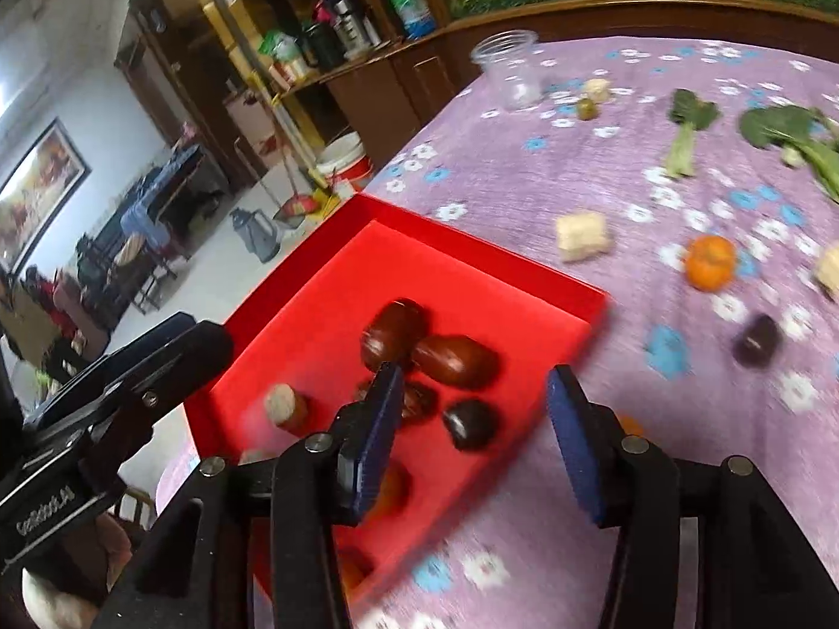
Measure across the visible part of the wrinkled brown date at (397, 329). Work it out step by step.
Real size: about 5.0 cm
Opposite edges: (370, 370), (415, 303)
Size in the image = sqrt((415 - 370)^2 + (370 - 303)^2) = 81 px
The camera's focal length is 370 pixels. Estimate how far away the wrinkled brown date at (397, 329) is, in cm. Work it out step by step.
Distance = focal length * real size / size in the image = 370 * 5.0 / 81 = 22.8 cm
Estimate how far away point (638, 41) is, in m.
0.461
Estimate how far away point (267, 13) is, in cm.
138.5
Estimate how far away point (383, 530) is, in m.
0.155
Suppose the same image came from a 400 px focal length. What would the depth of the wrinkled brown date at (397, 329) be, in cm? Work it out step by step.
Distance = focal length * real size / size in the image = 400 * 5.0 / 81 = 24.7 cm
